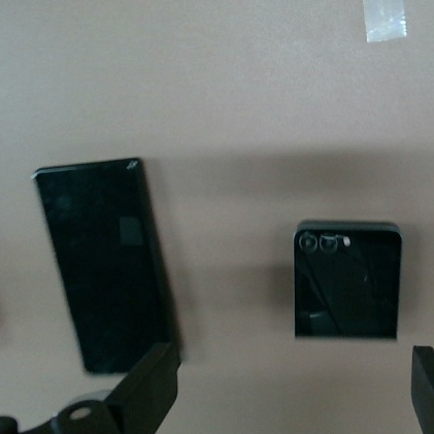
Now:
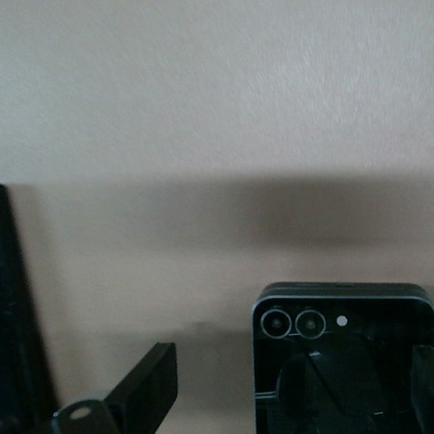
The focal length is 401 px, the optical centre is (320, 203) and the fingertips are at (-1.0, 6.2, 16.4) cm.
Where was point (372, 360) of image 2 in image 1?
[366, 264]
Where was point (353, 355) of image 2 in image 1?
[355, 260]
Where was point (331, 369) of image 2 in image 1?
[341, 269]
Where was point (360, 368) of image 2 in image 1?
[359, 268]
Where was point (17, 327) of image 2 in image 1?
[151, 248]
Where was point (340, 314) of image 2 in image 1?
[346, 238]
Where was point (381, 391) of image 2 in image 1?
[370, 284]
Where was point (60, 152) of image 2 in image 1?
[174, 138]
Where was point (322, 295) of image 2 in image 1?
[334, 227]
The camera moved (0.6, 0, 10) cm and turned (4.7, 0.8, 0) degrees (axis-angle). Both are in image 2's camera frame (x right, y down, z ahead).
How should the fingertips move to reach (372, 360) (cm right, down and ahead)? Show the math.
In image 1: (366, 264)
Lens distortion: small
Without the rotation = (366, 264) rotated by (-4.7, -0.8, 0) degrees = (361, 298)
Disparity in y = 298 - 360 = -62 px
Pixels from centre = 298 - 203 = 95 px
Depth = (focal length · move down - pixels from centre · move ahead) / disparity = (401 · 0 - 95 · 10) / (-62) = (0 - 950) / (-62) = -950 / (-62) = 15.3 cm
Right of the camera = (x - centre x) · depth / focal length = (372 - 320) · 15.3 / 401 = 2.0 cm
Down from the camera = (y - centre y) · depth / focal length = (360 - 203) · 15.3 / 401 = 6.0 cm
Offset = (right, down, depth) - fingertips = (2.0, 6.0, 15.3) - (-1.0, 6.2, 16.4) = (3.0, -0.2, -1.1) cm
If I closed now, would that point be between the fingertips? maybe
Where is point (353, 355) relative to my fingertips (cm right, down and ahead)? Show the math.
In image 1: (355, 260)
Lens distortion: small
Without the rotation = (355, 260) rotated by (-4.7, -0.8, 0) degrees = (350, 294)
Disparity in y = 294 - 355 = -61 px
Pixels from centre = 294 - 203 = 91 px
Depth = (focal length · move down - pixels from centre · move ahead) / disparity = (401 · 0 - 91 · 10) / (-61) = (0 - 910) / (-61) = -910 / (-61) = 14.9 cm
Right of the camera = (x - centre x) · depth / focal length = (353 - 320) · 14.9 / 401 = 1.2 cm
Down from the camera = (y - centre y) · depth / focal length = (355 - 203) · 14.9 / 401 = 5.6 cm
Offset = (right, down, depth) - fingertips = (1.2, 5.6, 14.9) - (-1.0, 6.2, 16.4) = (2.2, -0.6, -1.5) cm
If I closed now, would that point be between the fingertips? maybe
